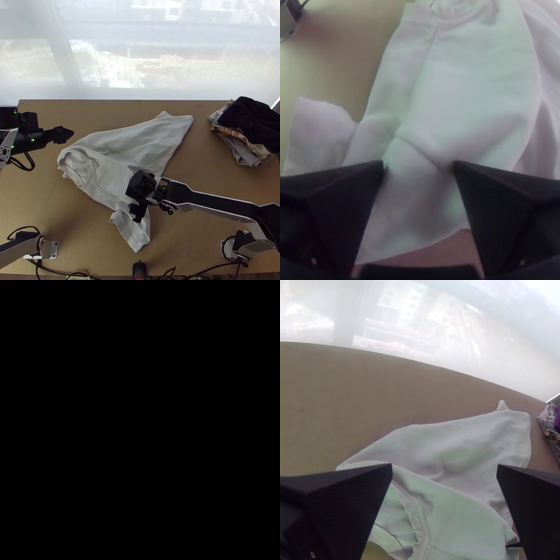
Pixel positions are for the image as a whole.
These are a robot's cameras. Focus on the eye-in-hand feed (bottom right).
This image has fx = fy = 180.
How far does the camera sit from point (492, 469)? Reply in plain English.
Answer:
0.379 m or so.
what depth is point (312, 415) at
Reply in plain English.
Answer:
Depth: 0.309 m.
Next, the distance between point (293, 396) and point (499, 540). Reply in plain English.
Answer:
Best guess: 0.512 m.
